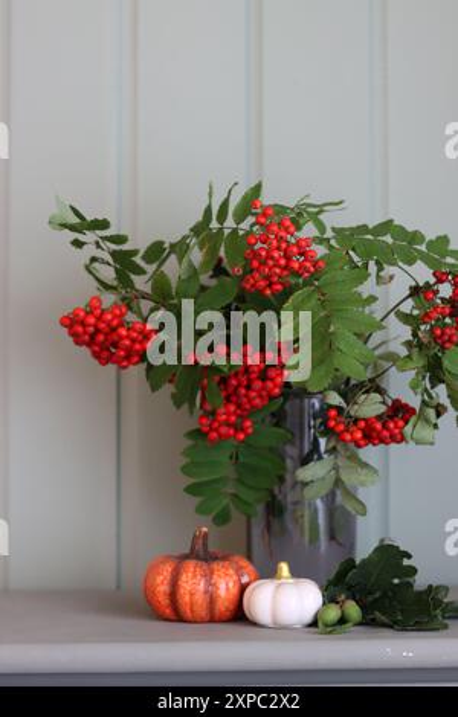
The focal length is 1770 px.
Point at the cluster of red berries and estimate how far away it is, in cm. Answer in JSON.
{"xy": [277, 254], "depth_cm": 169.8}
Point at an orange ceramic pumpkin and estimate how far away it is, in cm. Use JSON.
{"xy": [199, 583], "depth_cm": 171.1}
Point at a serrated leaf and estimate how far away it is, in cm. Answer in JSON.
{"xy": [382, 569], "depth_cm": 173.5}
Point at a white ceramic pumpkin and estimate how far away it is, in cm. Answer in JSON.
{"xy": [283, 600], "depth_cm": 168.8}
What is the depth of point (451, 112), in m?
2.049
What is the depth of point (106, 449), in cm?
201.3
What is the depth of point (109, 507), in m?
2.006
